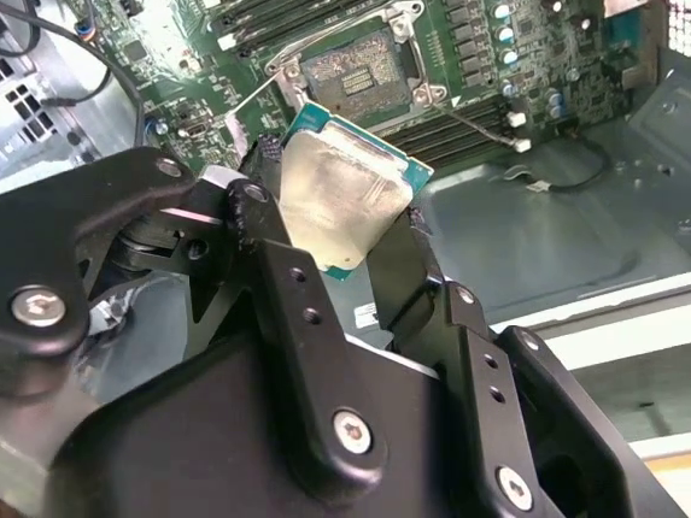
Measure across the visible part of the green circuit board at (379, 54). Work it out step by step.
Real size ~ 32.2 cm
Endpoints: (110, 54), (634, 54)
Size in pixels = 634 - 110 = 524 px
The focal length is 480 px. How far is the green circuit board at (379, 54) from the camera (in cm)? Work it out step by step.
Distance from the camera = focal length * real size / size in pixels = 480 * 32.2 / 524 = 29.5 cm
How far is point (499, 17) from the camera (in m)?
0.28
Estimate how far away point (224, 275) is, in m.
0.11
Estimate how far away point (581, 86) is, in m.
0.31
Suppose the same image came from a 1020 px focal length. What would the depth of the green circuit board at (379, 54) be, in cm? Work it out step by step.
Distance from the camera = focal length * real size / size in pixels = 1020 * 32.2 / 524 = 62.7 cm
